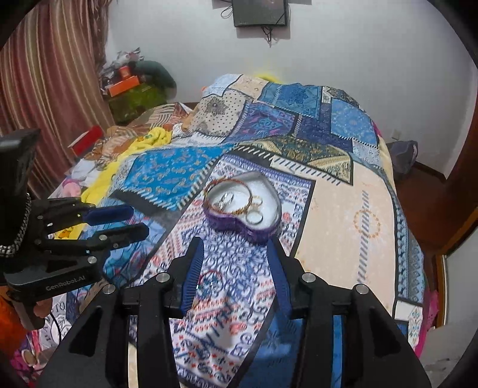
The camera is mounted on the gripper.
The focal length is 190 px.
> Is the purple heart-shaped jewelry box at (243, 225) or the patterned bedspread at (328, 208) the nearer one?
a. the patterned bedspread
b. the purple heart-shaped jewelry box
b.
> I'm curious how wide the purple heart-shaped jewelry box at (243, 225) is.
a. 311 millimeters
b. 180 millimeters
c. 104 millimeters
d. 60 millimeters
c.
